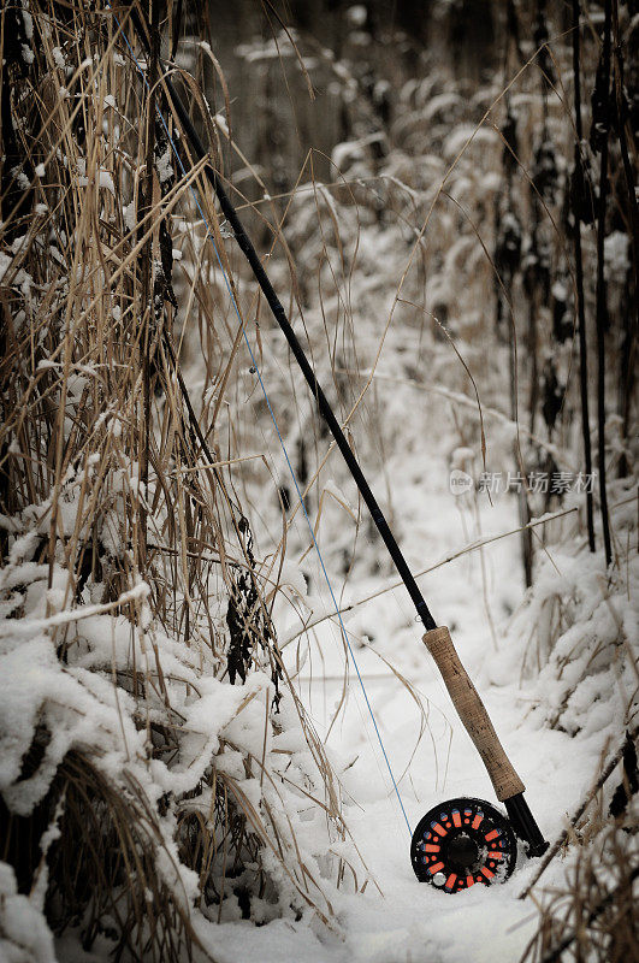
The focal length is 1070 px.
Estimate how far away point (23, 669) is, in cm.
84.8
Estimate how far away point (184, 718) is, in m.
0.945
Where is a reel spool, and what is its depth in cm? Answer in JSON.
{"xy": [463, 845], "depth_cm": 102.9}
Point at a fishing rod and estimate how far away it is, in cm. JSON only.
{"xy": [448, 825], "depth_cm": 103.1}
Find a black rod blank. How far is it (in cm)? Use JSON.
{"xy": [295, 344], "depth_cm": 99.5}
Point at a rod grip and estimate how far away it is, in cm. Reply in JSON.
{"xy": [473, 714], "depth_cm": 104.0}
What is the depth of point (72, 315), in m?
0.984
